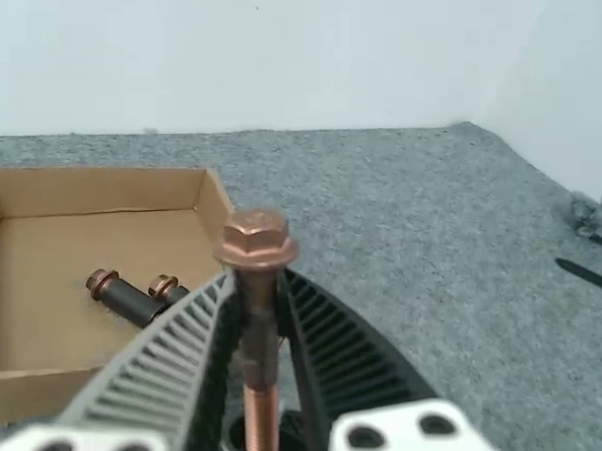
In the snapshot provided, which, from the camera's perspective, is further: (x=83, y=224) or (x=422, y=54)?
(x=422, y=54)

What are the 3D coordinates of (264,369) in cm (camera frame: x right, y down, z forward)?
(-1.0, 3.8, 12.1)

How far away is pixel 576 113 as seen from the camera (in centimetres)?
58.2

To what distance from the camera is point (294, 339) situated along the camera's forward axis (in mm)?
103

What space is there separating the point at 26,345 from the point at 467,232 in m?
0.386

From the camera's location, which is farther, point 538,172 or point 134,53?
point 538,172

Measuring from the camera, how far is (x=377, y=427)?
0.236ft

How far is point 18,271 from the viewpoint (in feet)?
0.889

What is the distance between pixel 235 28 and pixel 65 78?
0.151 meters

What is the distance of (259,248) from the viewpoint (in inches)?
4.32

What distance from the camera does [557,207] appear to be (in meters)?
0.571

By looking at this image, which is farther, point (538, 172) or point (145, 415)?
point (538, 172)

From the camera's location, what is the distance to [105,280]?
263mm

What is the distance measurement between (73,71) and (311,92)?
24.3 cm

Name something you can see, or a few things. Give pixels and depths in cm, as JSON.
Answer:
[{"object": "copper bolt", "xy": [256, 246], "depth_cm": 10.9}]

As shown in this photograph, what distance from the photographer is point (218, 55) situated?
0.427 meters

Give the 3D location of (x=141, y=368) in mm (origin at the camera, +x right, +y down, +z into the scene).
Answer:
(-31, 28, 89)

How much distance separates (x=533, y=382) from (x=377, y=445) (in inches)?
12.03
